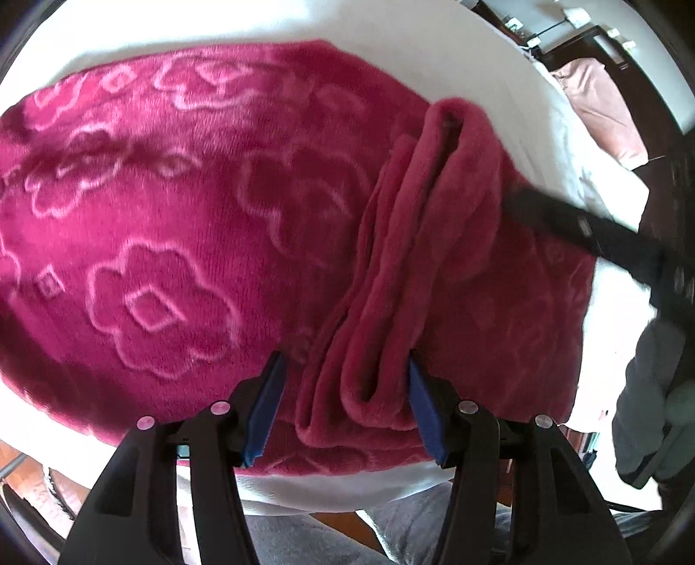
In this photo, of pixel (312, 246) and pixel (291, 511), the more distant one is pixel (291, 511).
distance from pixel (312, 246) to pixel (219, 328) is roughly 70 mm
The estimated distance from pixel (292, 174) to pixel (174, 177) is 72 mm.
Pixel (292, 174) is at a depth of 146 mm.
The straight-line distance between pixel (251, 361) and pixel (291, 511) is 163 mm.
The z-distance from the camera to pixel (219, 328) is 134 mm.
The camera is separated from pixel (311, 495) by 175 mm.
